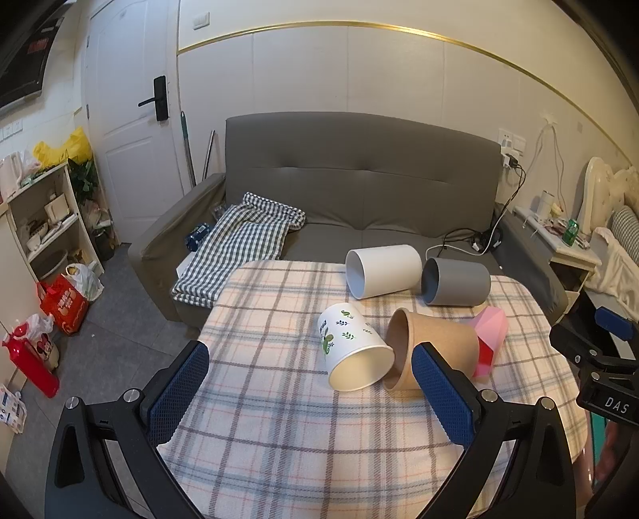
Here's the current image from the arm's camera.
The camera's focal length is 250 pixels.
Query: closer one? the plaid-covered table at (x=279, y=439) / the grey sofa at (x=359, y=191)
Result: the plaid-covered table
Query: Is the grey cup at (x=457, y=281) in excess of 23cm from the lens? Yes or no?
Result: yes
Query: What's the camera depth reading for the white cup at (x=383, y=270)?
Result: 32.7cm
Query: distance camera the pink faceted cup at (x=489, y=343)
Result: 21.4cm
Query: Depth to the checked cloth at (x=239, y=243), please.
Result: 76.9cm
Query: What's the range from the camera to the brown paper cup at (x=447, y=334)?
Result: 21.0cm
